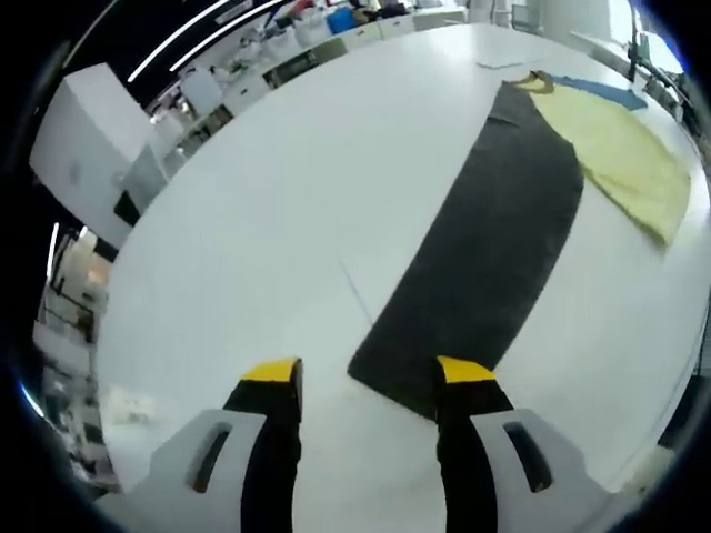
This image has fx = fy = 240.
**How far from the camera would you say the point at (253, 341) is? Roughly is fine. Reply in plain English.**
The z-distance from the camera to the point at (253, 341) is 19 cm.

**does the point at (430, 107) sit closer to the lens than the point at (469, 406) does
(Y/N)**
N.

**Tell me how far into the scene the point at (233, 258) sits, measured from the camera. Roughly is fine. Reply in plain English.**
The camera sees the point at (233, 258) at a depth of 26 cm.

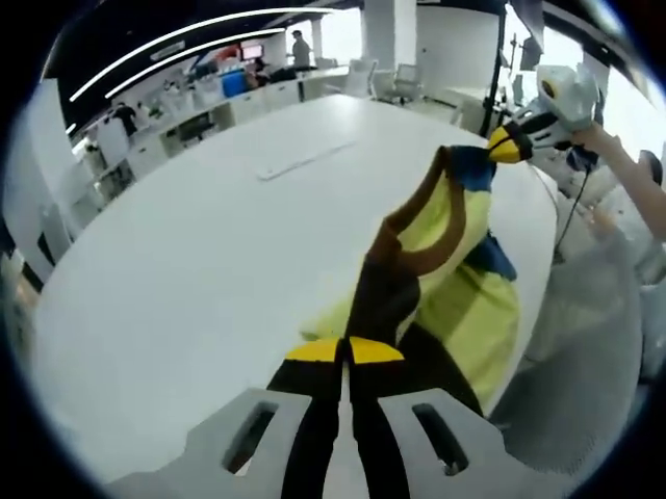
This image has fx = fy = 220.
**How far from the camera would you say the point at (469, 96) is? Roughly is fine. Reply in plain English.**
The z-distance from the camera to the point at (469, 96) is 149 cm.

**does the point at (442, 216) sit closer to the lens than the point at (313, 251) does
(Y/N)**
Y.

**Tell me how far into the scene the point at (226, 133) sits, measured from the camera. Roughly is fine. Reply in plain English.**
The camera sees the point at (226, 133) at a depth of 76 cm.

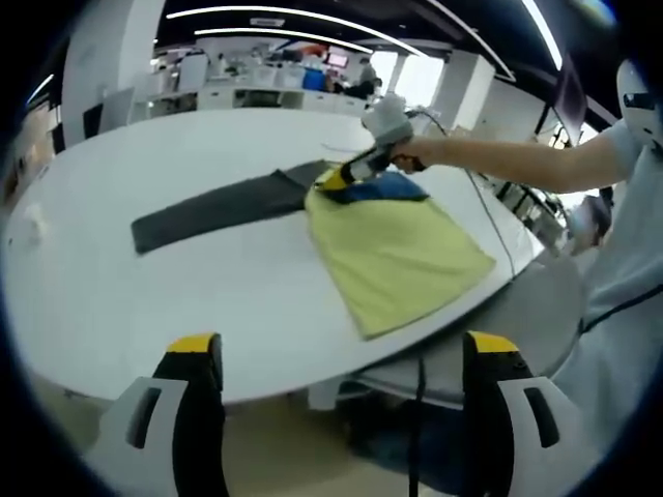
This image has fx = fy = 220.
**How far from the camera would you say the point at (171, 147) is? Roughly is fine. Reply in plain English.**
The z-distance from the camera to the point at (171, 147) is 47 cm.

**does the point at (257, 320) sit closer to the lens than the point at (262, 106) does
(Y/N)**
Y.

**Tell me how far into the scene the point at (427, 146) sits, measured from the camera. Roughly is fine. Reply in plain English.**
The camera sees the point at (427, 146) at a depth of 30 cm.

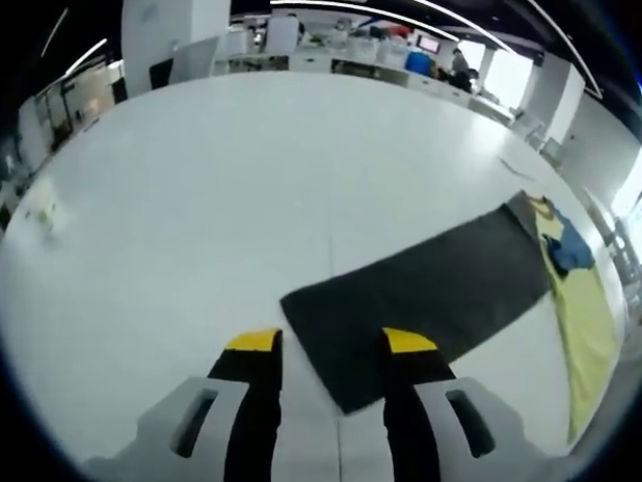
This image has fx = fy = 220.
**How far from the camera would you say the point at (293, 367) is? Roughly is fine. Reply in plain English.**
The z-distance from the camera to the point at (293, 367) is 12 cm.

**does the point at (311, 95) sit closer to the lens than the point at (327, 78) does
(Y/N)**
Y.

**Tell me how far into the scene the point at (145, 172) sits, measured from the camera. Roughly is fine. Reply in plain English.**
The camera sees the point at (145, 172) at a depth of 22 cm.

